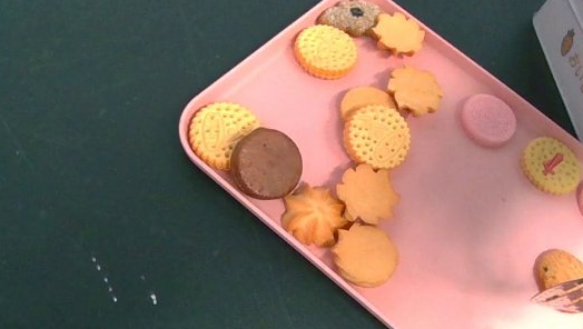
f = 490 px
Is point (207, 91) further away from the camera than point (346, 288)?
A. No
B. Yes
B
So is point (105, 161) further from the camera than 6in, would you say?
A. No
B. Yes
B
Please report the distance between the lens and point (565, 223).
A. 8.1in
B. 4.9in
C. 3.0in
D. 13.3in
D
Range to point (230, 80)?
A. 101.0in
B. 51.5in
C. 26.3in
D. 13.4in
D
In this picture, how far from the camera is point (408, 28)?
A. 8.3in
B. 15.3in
B
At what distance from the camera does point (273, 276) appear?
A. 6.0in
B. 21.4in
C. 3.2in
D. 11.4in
D
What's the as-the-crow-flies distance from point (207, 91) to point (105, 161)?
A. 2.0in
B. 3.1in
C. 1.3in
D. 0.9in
B
